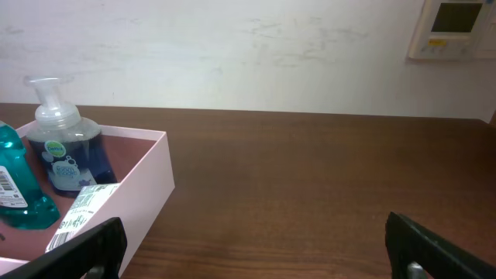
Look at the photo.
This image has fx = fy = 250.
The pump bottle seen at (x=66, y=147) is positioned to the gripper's left.
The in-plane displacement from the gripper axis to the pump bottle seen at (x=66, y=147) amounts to 0.220m left and 0.065m down.
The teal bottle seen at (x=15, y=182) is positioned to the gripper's left.
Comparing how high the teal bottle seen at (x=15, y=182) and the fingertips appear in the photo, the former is higher.
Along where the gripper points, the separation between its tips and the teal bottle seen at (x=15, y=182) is 0.145m.
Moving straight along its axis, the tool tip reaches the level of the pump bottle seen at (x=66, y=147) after 0.198m.
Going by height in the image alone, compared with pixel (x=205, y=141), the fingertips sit lower.
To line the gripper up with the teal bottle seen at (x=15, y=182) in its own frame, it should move 0.243m left and 0.079m down.
